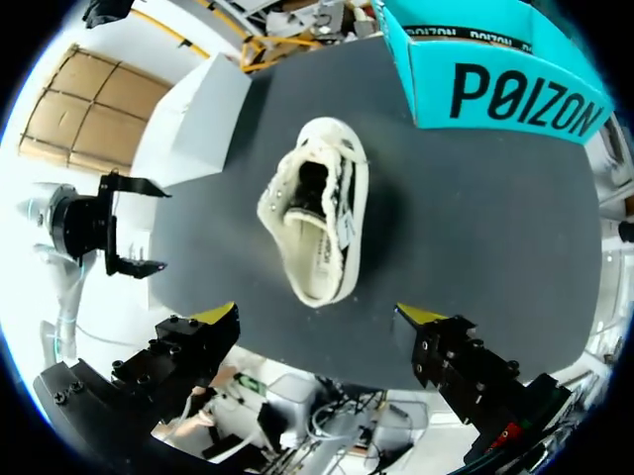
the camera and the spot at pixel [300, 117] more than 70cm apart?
No.

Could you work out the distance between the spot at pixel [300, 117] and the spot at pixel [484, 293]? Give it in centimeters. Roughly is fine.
41

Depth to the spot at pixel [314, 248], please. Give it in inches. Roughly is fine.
11

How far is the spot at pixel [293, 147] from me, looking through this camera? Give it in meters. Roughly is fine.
0.34

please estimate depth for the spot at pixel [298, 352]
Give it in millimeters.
296

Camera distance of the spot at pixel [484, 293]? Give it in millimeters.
196

